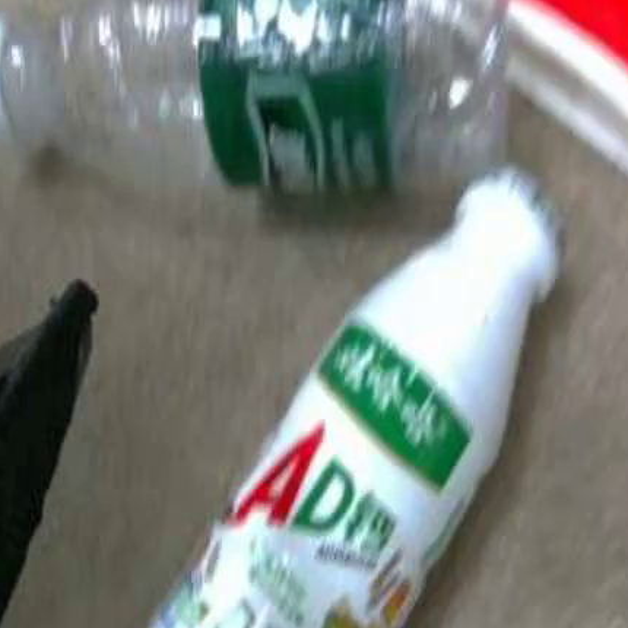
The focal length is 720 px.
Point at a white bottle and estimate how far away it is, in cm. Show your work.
Location: (298, 587)
Edges: (277, 432), (451, 532)
Apparent size = sqrt((451 - 277)^2 + (532 - 432)^2) = 201 px
True size: about 4.9 cm
Distance from the camera = focal length * true size / apparent size = 720 * 4.9 / 201 = 17.6 cm
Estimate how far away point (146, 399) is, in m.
0.202
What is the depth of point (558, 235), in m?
0.197
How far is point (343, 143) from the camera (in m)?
0.198
